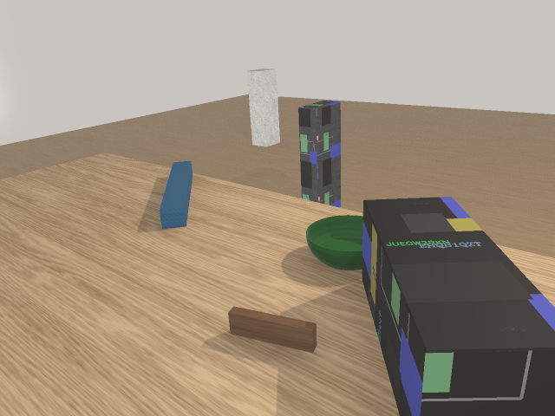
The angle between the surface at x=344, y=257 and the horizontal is 81°.
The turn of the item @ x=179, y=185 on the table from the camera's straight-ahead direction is 7°.
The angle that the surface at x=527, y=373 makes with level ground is 90°.
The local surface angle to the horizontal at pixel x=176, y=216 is 90°.
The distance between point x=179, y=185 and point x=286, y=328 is 32.1 cm.
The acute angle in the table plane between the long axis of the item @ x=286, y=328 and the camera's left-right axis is 23°.
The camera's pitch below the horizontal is 22°.
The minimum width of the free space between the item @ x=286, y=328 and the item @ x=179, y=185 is 20.1 cm.
